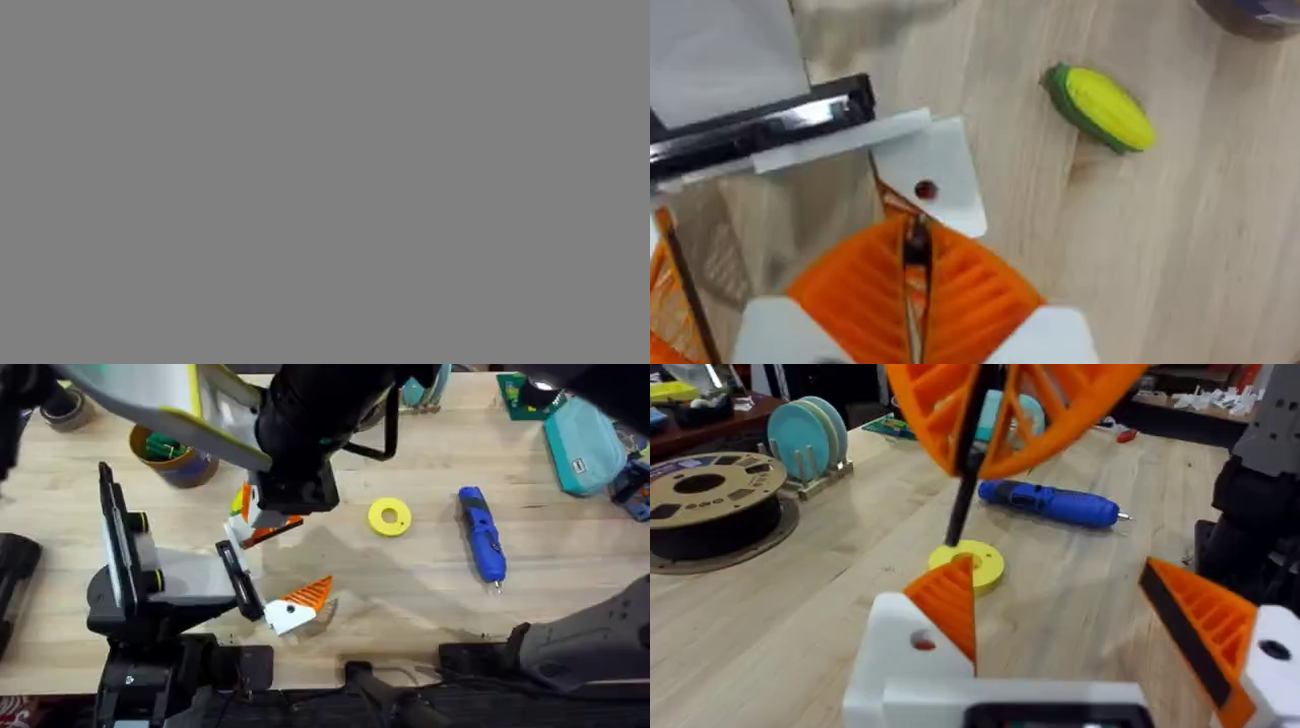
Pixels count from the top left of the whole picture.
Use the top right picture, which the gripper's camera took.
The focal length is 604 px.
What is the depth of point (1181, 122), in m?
0.452
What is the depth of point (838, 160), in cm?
42.6
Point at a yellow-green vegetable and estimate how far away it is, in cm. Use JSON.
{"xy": [1103, 107], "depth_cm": 41.2}
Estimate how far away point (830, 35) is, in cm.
41.3
